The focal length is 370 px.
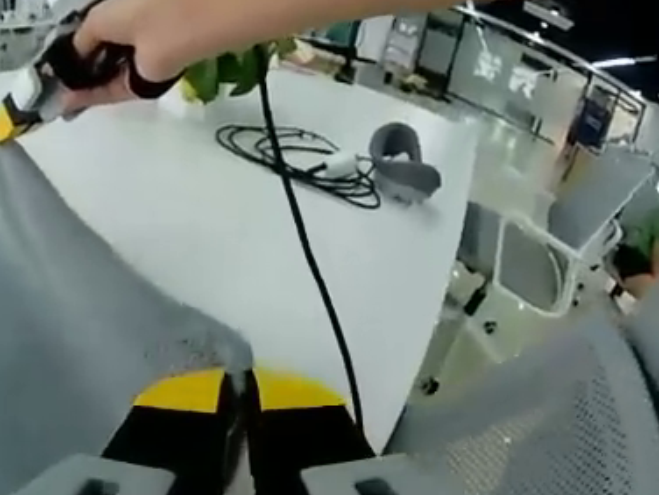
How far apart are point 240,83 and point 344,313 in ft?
1.577

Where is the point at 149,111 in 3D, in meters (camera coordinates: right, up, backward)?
(-0.357, 0.272, -0.650)

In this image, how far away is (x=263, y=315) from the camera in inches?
12.85

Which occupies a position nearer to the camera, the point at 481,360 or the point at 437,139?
the point at 437,139

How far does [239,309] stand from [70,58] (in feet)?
0.803

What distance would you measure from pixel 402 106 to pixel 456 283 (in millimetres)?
886

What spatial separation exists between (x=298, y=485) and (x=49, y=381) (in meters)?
0.223

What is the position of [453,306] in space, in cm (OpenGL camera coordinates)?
(60.6, -29.1, -172.9)

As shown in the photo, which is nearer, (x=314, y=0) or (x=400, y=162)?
(x=314, y=0)

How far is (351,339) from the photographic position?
1.105 feet

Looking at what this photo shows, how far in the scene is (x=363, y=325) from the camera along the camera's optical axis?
358 mm

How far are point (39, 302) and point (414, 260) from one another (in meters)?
0.425

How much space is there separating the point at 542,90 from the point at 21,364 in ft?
21.141

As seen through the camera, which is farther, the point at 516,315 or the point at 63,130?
the point at 516,315

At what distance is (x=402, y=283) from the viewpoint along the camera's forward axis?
434 mm

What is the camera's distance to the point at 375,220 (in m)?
0.542

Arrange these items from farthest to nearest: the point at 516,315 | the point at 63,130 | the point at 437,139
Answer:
the point at 516,315
the point at 437,139
the point at 63,130

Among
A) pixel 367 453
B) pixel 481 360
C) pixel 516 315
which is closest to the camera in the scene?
pixel 367 453

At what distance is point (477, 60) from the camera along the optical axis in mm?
5140

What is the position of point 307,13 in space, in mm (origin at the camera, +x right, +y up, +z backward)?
(-6, 112, -155)

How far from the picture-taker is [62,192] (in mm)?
359

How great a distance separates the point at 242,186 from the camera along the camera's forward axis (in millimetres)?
505

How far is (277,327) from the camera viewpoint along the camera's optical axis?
320 mm
